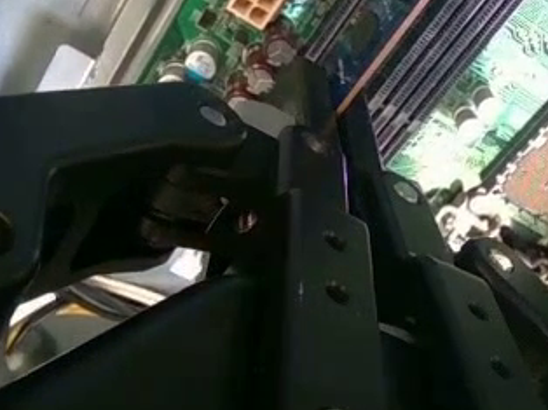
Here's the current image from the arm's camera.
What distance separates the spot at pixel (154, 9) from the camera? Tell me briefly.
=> The depth of the spot at pixel (154, 9) is 0.177 meters.
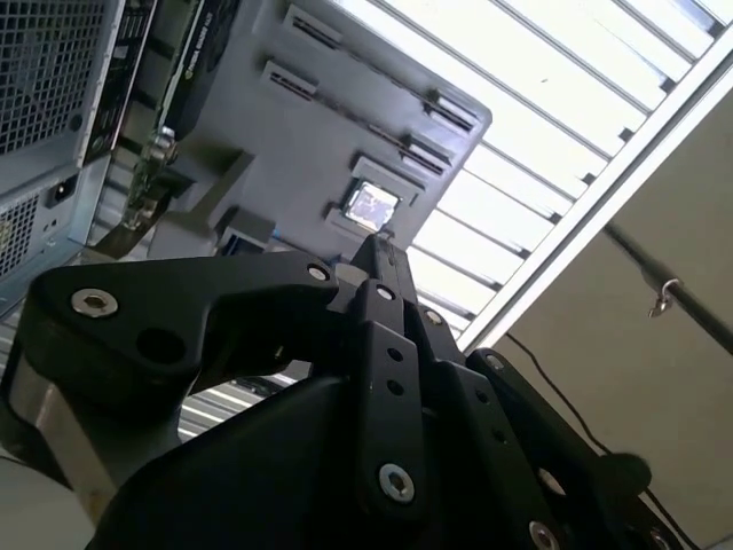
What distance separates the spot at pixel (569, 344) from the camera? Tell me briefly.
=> The depth of the spot at pixel (569, 344) is 1.485 meters.
